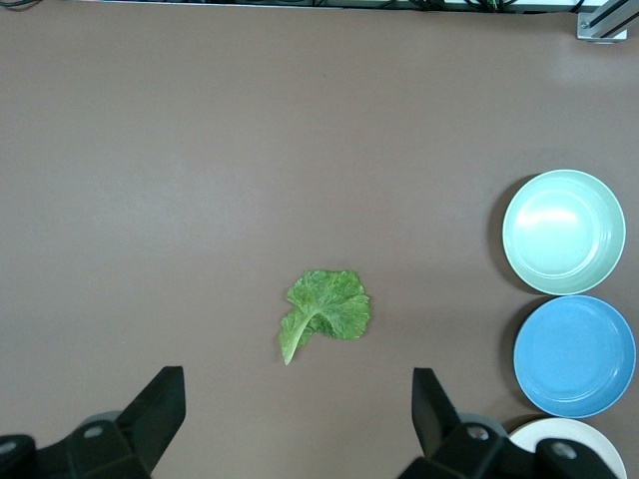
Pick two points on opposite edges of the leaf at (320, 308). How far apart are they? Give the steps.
Real span ≈ 14.3 cm
Edges: (281, 323), (365, 292)
Apparent span = √((365 − 281)² + (323 − 292)²) = 90 px
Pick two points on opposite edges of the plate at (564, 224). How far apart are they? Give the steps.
Real span ≈ 19.8 cm
Edges: (564, 170), (564, 294)
Apparent span = 294 − 170 = 124 px
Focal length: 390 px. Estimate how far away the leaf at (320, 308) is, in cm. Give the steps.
Distance = focal length × real span / apparent span = 390 × 14.3 / 90 = 62.0 cm
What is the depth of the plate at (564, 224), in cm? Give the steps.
Distance = focal length × real span / apparent span = 390 × 19.8 / 124 = 62.3 cm
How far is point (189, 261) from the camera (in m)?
0.615
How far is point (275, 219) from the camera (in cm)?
61.8
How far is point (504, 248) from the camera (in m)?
0.599
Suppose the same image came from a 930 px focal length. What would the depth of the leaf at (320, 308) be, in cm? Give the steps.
Distance = focal length × real span / apparent span = 930 × 14.3 / 90 = 147.8 cm
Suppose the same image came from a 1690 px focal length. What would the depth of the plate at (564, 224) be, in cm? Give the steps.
Distance = focal length × real span / apparent span = 1690 × 19.8 / 124 = 269.9 cm
